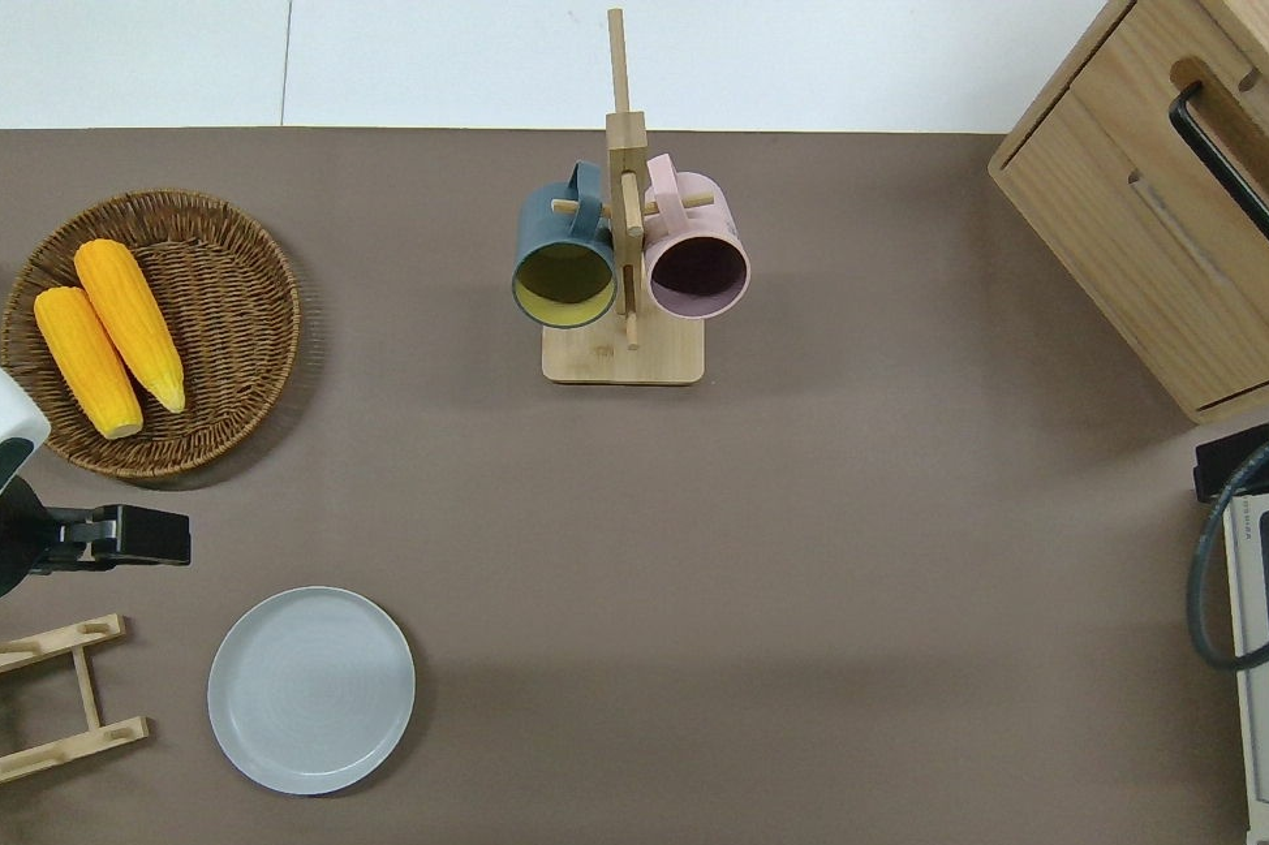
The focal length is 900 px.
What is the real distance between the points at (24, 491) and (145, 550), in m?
0.065
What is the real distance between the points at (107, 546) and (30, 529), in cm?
3.6
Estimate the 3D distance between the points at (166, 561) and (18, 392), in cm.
17.3
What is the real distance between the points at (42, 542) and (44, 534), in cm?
0.4
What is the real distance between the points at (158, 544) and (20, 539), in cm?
7.0
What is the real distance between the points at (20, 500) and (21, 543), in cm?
2.2
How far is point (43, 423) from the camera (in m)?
0.417
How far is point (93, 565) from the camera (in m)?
0.515
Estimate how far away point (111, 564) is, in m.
0.522
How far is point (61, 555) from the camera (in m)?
0.500
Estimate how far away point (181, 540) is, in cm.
53.6
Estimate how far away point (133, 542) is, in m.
0.497
